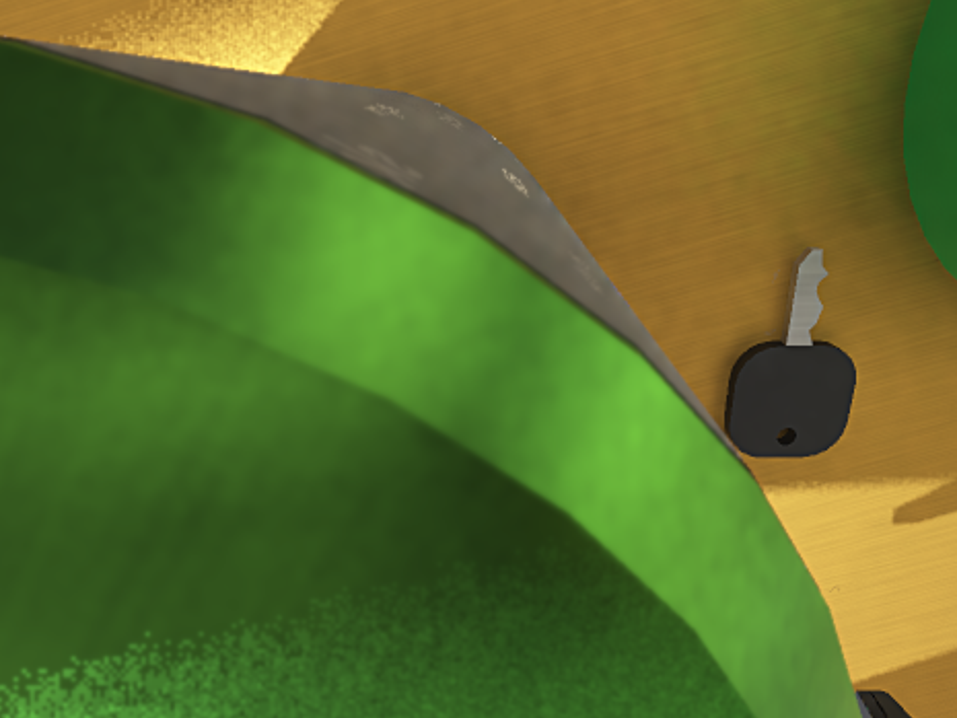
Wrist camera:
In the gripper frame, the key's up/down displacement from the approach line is 49 millimetres up.
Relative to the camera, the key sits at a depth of 135 millimetres.
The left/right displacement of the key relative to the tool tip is 43 millimetres right.
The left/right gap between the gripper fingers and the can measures 17 millimetres left.
